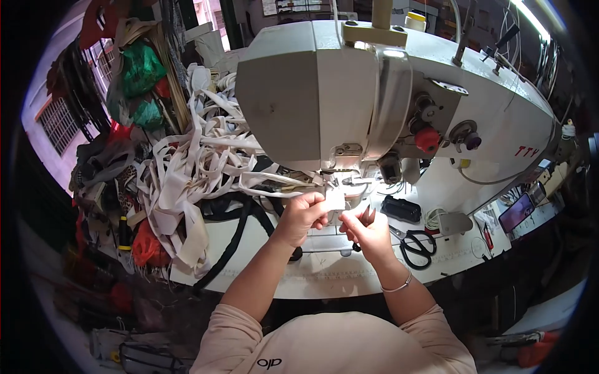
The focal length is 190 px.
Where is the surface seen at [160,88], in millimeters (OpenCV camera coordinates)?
(-515, -329, 461)

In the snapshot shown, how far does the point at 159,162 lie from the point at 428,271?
0.844 m

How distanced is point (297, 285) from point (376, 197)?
300 millimetres

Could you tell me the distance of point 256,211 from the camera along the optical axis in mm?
515

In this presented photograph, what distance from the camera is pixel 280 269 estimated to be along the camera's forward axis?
1.023 feet

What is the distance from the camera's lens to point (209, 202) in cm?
51.3

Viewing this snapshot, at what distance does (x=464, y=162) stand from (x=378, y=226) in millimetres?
205

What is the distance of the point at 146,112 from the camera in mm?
451

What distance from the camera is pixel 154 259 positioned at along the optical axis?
16.64 inches

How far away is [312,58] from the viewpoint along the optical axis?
0.110 m

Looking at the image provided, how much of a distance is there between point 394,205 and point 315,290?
11.71 inches

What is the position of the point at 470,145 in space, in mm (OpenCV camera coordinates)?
(173, -39, 147)

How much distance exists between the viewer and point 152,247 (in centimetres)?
41.2

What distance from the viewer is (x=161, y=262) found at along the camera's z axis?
436mm

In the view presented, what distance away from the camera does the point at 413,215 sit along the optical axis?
45.6 centimetres

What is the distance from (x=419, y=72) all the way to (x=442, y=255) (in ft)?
1.609

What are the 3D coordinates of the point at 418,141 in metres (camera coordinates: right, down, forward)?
(0.091, -0.033, 0.137)
